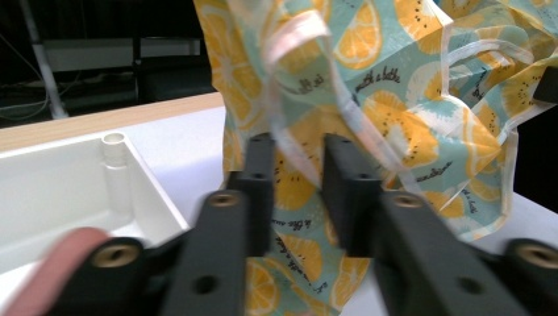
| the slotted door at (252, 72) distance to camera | not in view |
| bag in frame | yes |
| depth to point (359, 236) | 8.4 cm |
